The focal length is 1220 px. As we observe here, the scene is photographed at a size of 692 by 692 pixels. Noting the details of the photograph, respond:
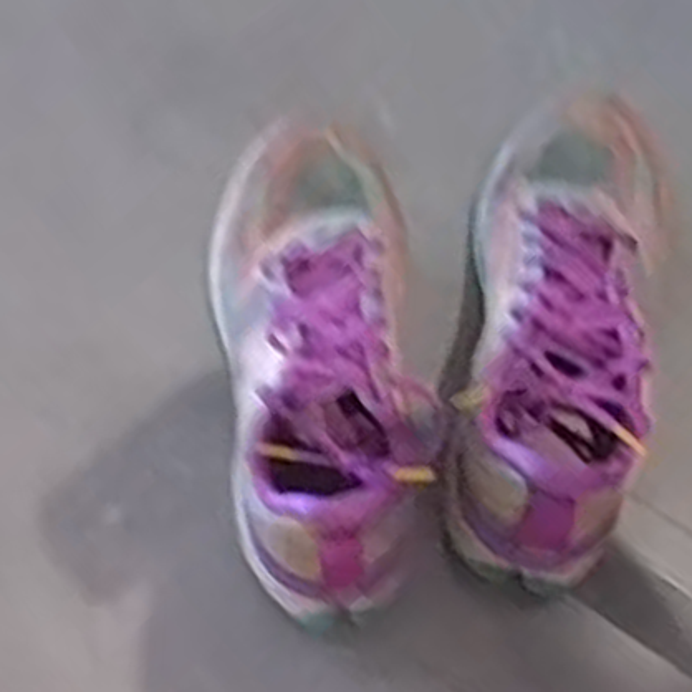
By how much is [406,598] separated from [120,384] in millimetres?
199

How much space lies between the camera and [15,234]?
711 millimetres

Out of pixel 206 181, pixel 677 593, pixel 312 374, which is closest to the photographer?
pixel 312 374

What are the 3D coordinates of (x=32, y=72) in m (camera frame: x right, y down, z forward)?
(-0.196, -0.172, 0.753)

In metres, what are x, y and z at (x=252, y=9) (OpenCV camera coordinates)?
(-0.060, -0.215, 0.774)

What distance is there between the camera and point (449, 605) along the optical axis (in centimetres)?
63.5

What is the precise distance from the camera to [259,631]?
636 millimetres

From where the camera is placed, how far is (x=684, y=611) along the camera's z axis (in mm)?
645

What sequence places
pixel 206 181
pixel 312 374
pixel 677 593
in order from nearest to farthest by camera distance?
pixel 312 374, pixel 677 593, pixel 206 181

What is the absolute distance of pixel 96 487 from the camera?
25.90 inches

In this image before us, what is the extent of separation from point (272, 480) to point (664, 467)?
221 mm

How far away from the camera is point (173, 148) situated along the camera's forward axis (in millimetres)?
744

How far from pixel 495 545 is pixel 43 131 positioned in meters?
0.37

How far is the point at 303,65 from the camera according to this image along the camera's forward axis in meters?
0.77

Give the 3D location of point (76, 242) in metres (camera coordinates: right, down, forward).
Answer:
(-0.159, -0.061, 0.716)

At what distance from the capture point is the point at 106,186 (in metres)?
0.73

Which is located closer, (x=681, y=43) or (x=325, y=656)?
(x=325, y=656)

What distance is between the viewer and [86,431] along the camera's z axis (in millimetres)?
672

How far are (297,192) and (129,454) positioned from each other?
0.560 ft

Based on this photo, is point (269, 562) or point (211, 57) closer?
point (269, 562)

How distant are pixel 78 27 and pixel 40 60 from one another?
3.4 centimetres
